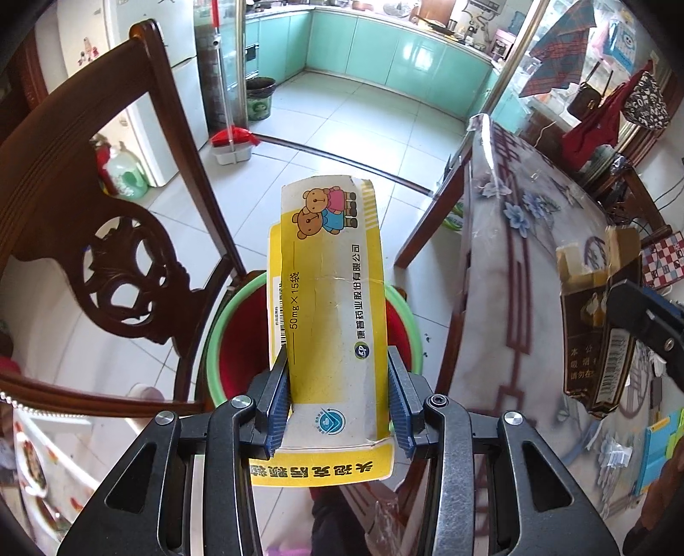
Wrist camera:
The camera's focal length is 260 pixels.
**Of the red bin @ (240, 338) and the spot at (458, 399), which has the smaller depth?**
The spot at (458, 399).

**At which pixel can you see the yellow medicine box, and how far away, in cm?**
(329, 300), 10 centimetres

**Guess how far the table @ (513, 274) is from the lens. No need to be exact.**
~27 centimetres.

